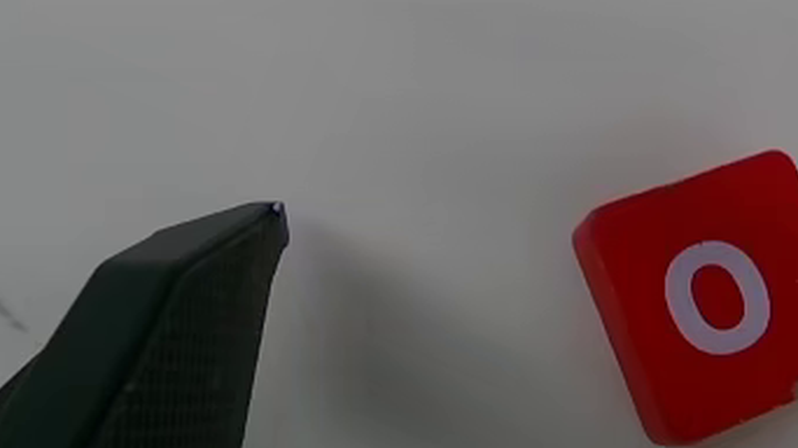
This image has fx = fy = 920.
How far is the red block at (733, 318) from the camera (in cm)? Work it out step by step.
Physical size ≈ 3.0 cm
Endpoints: (679, 183), (769, 408)
Size in the image = √((769 − 679)² + (408 − 183)²) = 242 px
Depth = focal length × physical size / size in the image = 920 × 3.0 / 242 = 11.4 cm
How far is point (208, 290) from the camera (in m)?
0.079
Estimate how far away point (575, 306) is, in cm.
12.4
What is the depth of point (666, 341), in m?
0.115
